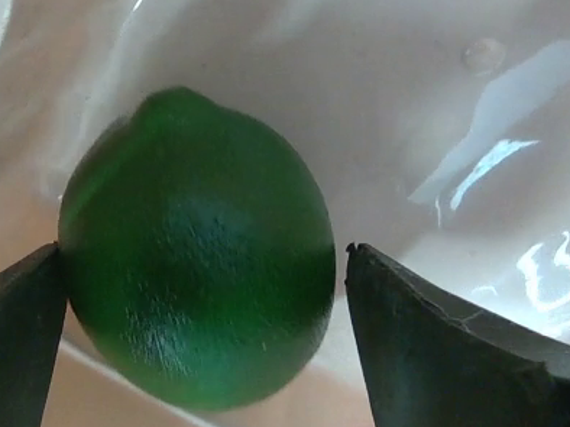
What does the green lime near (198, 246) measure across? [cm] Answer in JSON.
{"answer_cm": 7.5}

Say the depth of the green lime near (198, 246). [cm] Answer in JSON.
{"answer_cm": 12.4}

